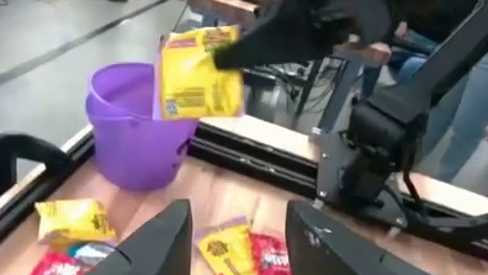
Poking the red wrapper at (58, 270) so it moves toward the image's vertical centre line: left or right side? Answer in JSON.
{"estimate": "left"}

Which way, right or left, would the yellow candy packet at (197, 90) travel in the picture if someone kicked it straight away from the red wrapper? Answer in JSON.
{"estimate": "right"}

